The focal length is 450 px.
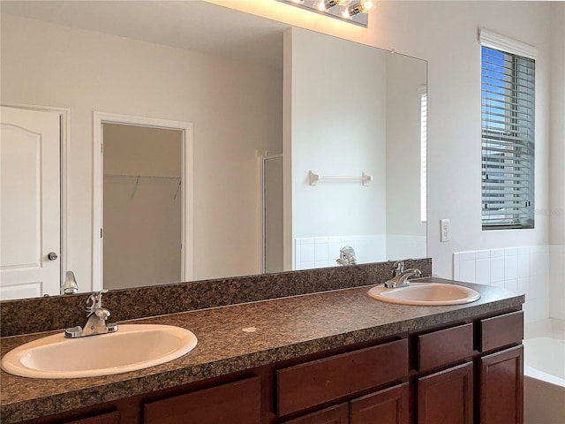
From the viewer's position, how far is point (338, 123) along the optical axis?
7.18 feet

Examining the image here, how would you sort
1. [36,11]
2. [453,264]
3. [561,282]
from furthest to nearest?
1. [561,282]
2. [453,264]
3. [36,11]

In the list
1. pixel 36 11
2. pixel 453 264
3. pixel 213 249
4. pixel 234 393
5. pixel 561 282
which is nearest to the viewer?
pixel 234 393

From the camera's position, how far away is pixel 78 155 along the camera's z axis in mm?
1463

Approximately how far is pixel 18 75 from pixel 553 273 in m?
3.43

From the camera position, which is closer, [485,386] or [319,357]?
[319,357]

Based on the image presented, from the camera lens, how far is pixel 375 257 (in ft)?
7.43

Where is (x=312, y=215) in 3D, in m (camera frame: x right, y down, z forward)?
(0.14, 0.01, 2.09)

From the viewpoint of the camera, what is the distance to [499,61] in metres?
2.98

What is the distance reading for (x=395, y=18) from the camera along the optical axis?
239 centimetres

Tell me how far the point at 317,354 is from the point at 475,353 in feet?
2.62

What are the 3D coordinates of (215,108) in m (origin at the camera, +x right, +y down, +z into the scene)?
(-0.26, -0.41, 1.76)

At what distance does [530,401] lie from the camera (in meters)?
2.35

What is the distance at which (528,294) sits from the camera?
309 cm

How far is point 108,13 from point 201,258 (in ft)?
3.02

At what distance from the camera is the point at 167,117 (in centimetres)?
164

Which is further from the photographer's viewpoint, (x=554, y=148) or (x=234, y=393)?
(x=554, y=148)

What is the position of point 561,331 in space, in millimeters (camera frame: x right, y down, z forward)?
(1956, 838, 3150)

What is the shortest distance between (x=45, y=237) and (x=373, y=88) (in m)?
1.68

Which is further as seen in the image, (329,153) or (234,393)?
(329,153)

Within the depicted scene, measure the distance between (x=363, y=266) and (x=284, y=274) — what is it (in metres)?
0.47

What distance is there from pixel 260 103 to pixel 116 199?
0.73m

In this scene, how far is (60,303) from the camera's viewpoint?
4.62ft
